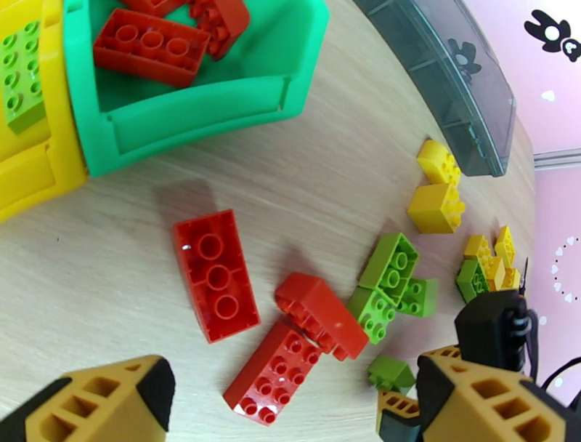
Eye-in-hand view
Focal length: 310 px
How far would the fingers have to move in a straight line to touch the green container at pixel x=131, y=118 (m)?
0.116 m

distance gripper fingertips→the yellow bin at pixel x=41, y=158 (m)?
0.130 m

Gripper pointing at the green brick at pixel x=370, y=306 with under 0.051 m of offset from its axis? Reply YES or NO.
NO

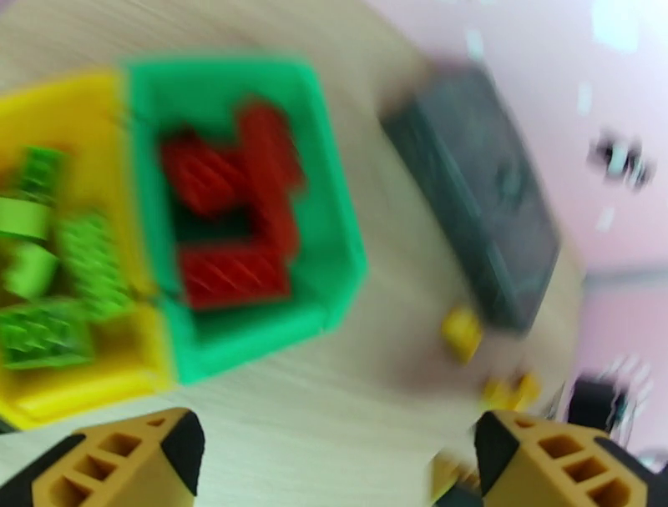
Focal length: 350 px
How far would the fingers have to move in a straight line to touch the yellow bin at pixel x=75, y=115 (m)?
0.206 m

distance gripper fingertips→the green container at pixel x=174, y=92 (m)?
0.193 m

